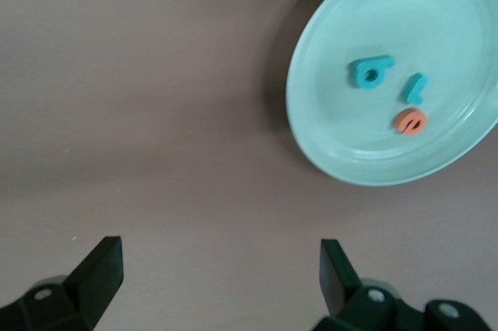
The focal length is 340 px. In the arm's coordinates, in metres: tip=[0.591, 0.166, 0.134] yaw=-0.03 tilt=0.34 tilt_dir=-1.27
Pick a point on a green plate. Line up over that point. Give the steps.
Green plate: at (340, 44)
Where the gripper would land: (213, 126)
Error right in the image ≈ 0.102 m
Error up in the image ≈ 0.068 m
Image right, in the arm's axes = (cos(yaw), sin(yaw)) = (cos(-0.03), sin(-0.03)) = (1.000, -0.030)
Image up, in the arm's axes = (-sin(yaw), cos(yaw)) = (0.030, 1.000)
Move = error right * image right + error up * image up = 0.102 * (1.000, -0.030) + 0.068 * (0.030, 1.000) = (0.104, 0.065) m
New position = tip + move = (0.591, 0.166) + (0.104, 0.065) = (0.695, 0.231) m
Length of the move = sqrt(0.104^2 + 0.065^2) = 0.123 m
Lined up before moving (within 0.02 m)? 0.123 >= 0.02, so no
